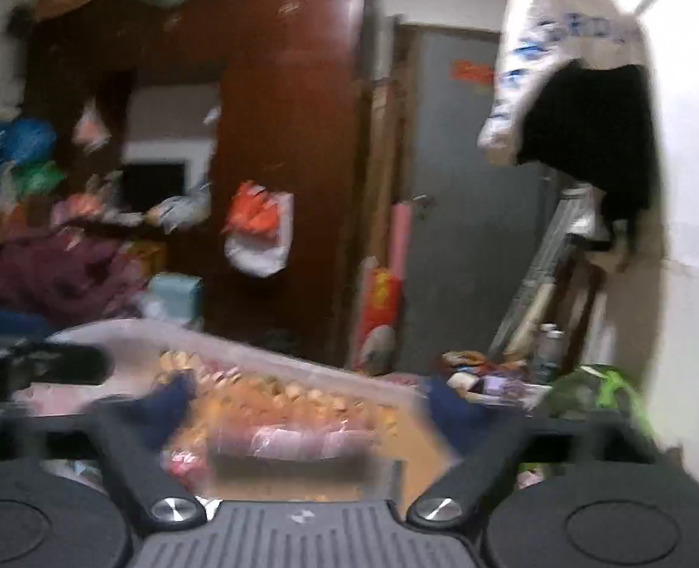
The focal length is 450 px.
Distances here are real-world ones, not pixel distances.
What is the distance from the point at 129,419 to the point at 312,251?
2.256 metres

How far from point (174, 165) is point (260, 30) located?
3.400 ft

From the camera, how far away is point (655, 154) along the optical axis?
3.055 ft

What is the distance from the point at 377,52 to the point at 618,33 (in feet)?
6.087

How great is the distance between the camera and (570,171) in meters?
1.011

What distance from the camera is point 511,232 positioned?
243.2 centimetres

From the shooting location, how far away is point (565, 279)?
4.994 ft

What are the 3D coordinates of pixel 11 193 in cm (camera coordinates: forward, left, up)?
(229.6, 219.4, 58.7)

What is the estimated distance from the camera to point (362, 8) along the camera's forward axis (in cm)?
214.6

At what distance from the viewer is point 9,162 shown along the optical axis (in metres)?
2.295

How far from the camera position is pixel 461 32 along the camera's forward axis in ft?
7.866

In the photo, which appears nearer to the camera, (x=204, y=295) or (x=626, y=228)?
(x=626, y=228)

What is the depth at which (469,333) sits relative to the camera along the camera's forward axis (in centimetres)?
252.3

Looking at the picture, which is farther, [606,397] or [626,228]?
[626,228]

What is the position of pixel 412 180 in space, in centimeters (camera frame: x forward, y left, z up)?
(248.4, -35.9, 57.7)

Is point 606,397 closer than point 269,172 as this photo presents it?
Yes

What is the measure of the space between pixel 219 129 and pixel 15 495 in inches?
100.37
